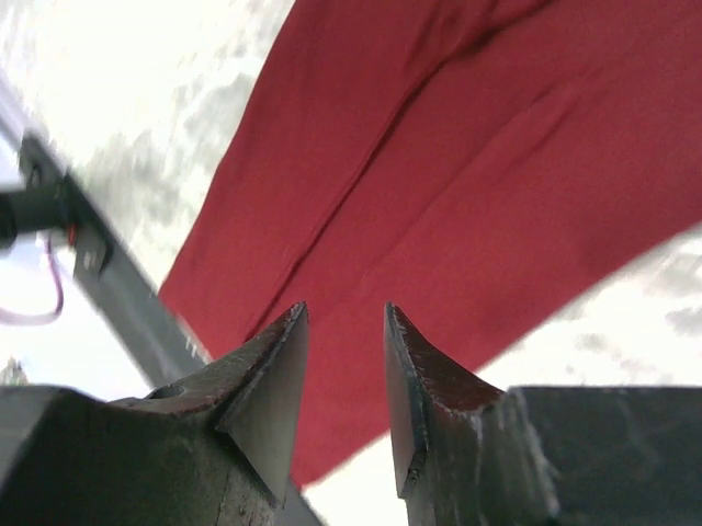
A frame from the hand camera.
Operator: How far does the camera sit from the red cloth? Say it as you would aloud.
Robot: twenty-five centimetres
